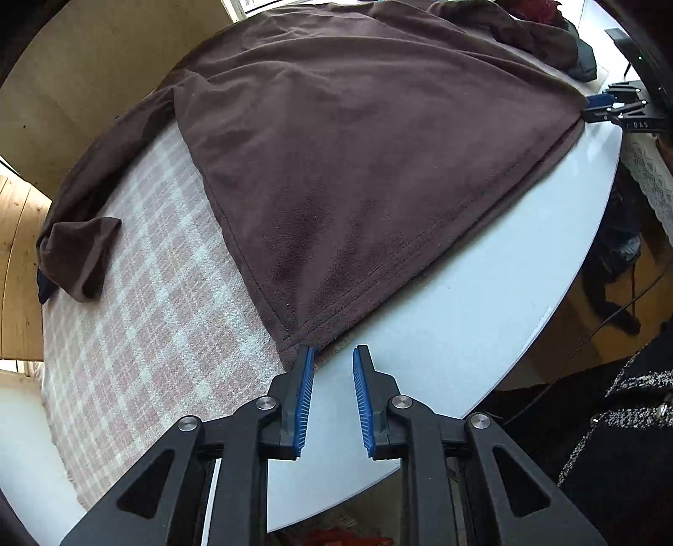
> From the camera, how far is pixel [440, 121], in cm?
Pixel [440, 121] lies at roughly 16.8 centimeters from the camera.
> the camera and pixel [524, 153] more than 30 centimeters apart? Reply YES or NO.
NO
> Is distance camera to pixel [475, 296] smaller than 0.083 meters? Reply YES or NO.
NO
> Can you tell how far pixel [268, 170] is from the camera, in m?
Measured from the camera, pixel [268, 170] is 0.168 meters away.
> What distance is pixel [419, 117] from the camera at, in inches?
Pixel [419, 117] is at a depth of 6.7 inches.
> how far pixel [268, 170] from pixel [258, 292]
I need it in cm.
The Euclidean distance from pixel [268, 170] to pixel [258, 292] measures 8.8 centimeters.
